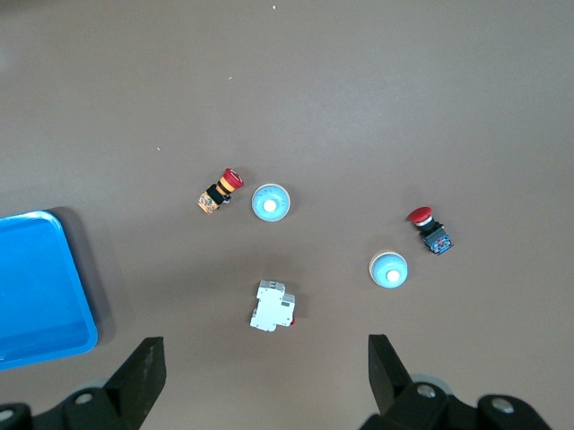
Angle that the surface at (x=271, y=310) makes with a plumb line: 89 degrees
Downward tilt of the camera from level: 80 degrees
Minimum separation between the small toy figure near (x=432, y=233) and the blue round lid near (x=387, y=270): 1.7 inches
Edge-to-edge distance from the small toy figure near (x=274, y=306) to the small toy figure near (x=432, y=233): 9.1 inches
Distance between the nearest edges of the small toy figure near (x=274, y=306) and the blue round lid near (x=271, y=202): 4.2 inches
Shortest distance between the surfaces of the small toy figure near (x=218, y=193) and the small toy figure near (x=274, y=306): 5.7 inches
